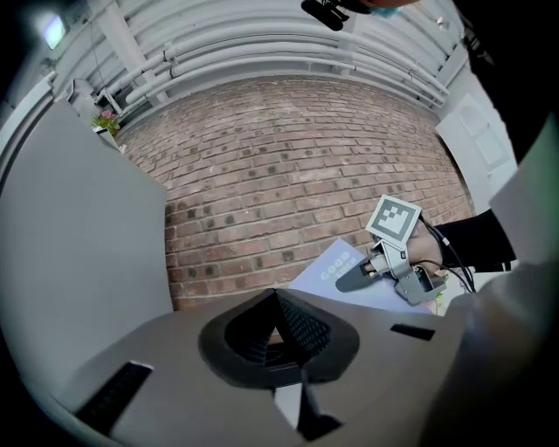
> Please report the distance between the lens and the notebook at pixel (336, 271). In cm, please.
That's 24.6 cm.
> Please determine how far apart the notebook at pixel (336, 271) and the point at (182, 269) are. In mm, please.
Somewhere around 534 mm.
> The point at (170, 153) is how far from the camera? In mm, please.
Its depth is about 564 mm.
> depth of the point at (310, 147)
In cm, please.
The camera is 56.2 cm from the point at (310, 147).
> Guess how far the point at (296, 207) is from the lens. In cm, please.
The camera is 49.6 cm from the point at (296, 207).
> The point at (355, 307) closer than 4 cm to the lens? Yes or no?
no
